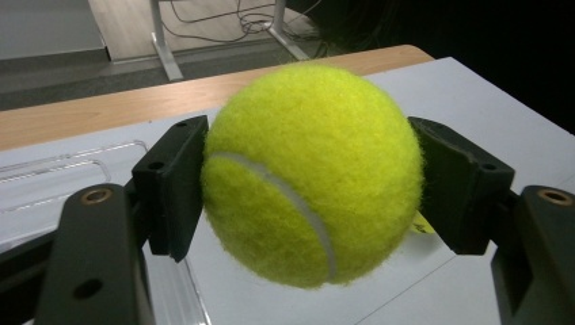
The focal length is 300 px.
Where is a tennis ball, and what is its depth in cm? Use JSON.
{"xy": [312, 175], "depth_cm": 7.5}
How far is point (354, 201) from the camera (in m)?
0.075
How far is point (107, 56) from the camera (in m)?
1.560
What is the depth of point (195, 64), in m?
1.673
